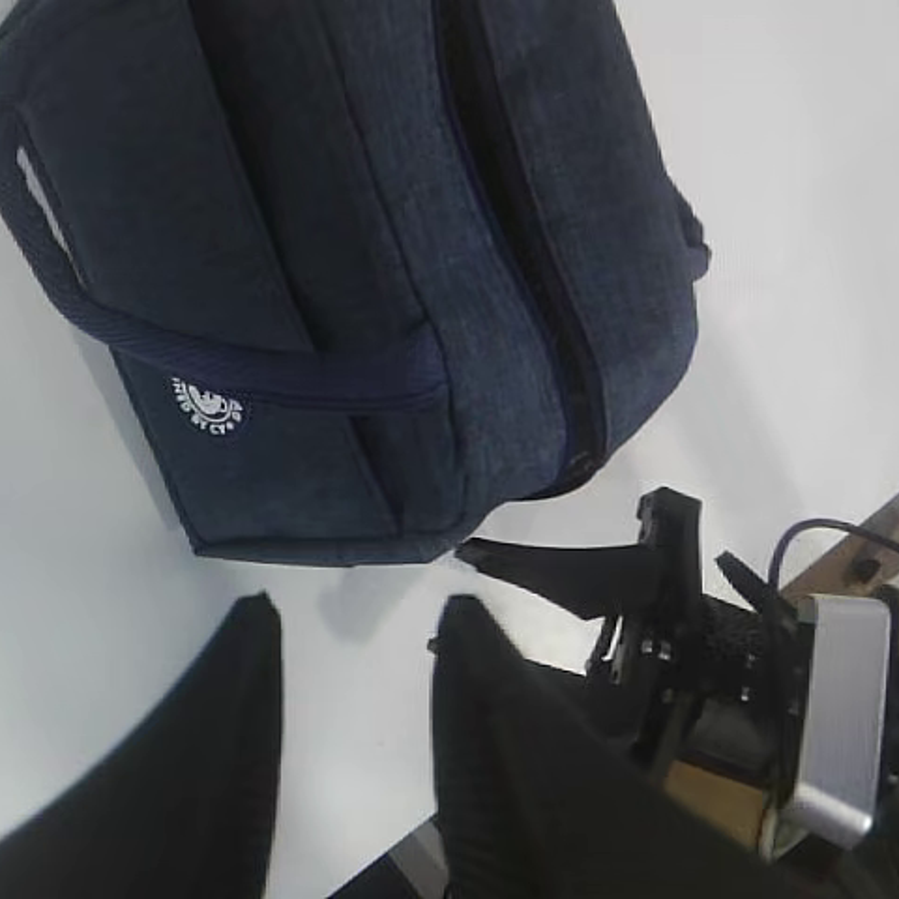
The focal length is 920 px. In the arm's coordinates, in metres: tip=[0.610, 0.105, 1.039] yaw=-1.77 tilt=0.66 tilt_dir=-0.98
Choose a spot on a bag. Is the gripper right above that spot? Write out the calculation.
Bag: pixel (343, 263)
Where the gripper would land: (16, 559)
Gap right in the image ≈ 0.050 m
Gap up in the image ≈ 0.085 m
Image right, in the arm's axes = (cos(yaw), sin(yaw)) = (cos(-1.77), sin(-1.77)) = (-0.198, -0.980)
Image up, in the arm's axes = (-sin(yaw), cos(yaw)) = (0.980, -0.198)
Move = gap right × image right + gap up × image up = 0.050 × (-0.198, -0.980) + 0.085 × (0.980, -0.198) = (0.073, -0.066) m
New position = tip + move = (0.610, 0.105) + (0.073, -0.066) = (0.683, 0.039) m
Length of the move = √(0.073² + (-0.066)²) = 0.098 m
Lined up (within 0.02 m)? 0.098 ≥ 0.02, so no
